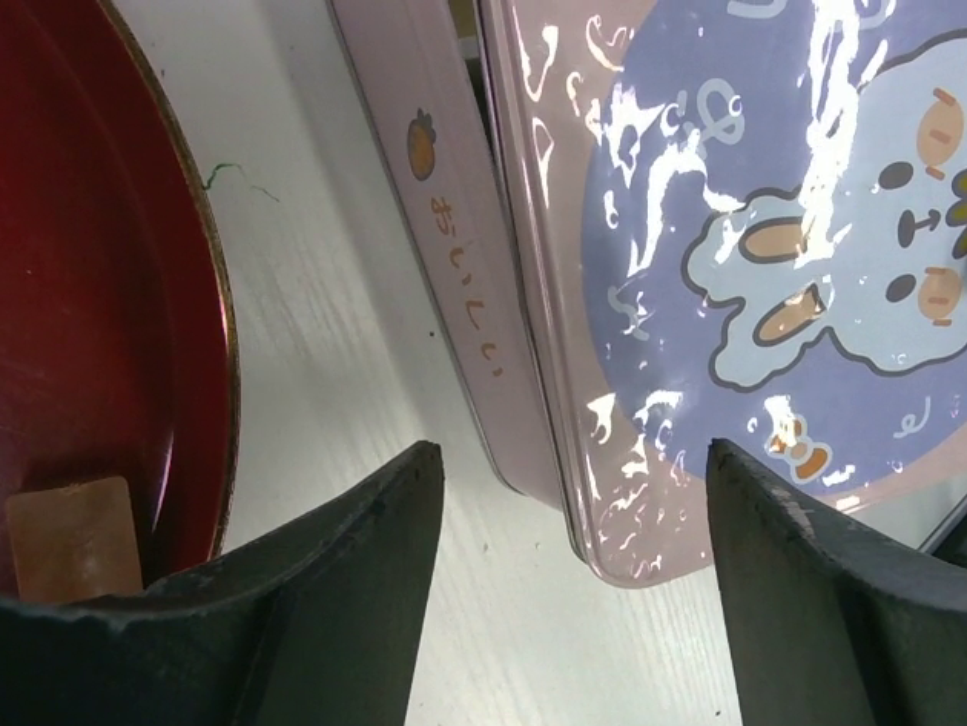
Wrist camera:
Which side, left or right, should the arm veer to avoid clipping the red plate seen at [80, 349]?
Right.
As a diptych made by cutting this image in two, which panel omits the part of the red plate seen at [80, 349], right or left?
Right.
Which half of the picture (left or right) would you mask so that the lid seen at [785, 160] disappears?
Right.
